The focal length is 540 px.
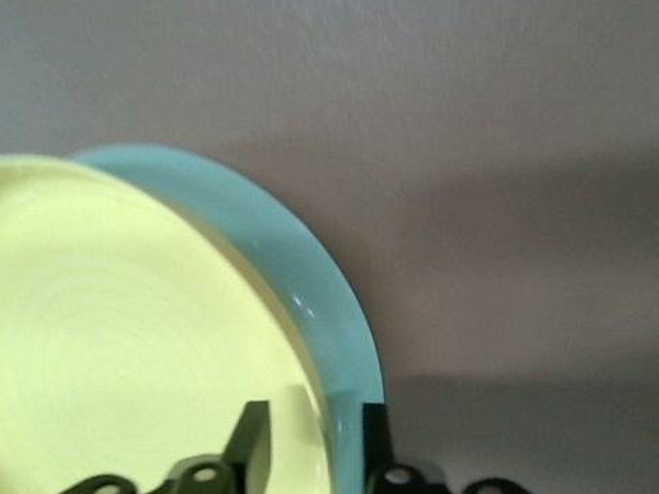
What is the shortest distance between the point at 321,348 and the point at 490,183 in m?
0.077

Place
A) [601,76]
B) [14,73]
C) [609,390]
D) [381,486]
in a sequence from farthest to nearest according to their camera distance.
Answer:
[14,73] > [609,390] > [601,76] > [381,486]

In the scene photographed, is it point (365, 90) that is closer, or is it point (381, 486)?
point (381, 486)

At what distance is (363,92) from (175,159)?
7.2cm

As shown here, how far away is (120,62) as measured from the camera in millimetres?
190

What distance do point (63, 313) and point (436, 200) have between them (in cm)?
14.7

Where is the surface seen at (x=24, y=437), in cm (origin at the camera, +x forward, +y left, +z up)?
(23.5, 13.0, -8.1)

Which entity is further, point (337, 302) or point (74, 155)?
point (74, 155)

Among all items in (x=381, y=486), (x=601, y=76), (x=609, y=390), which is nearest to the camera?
(x=381, y=486)

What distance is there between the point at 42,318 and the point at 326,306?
0.376ft

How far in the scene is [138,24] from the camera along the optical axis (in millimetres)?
184

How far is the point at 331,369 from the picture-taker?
7.21 inches

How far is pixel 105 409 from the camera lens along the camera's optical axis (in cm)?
21.8

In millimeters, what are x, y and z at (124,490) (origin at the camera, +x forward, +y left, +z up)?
(114, 42, -50)

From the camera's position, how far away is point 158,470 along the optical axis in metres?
0.217

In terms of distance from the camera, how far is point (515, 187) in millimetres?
156

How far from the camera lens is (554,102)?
0.146 m

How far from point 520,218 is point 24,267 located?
0.179 metres

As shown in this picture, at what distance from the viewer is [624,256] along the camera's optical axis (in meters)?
0.150

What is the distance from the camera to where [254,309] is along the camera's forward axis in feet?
0.590

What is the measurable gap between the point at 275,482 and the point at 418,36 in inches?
6.07

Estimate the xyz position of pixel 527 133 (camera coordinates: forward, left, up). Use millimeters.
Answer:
(151, -56, 32)

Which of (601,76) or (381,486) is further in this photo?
(601,76)
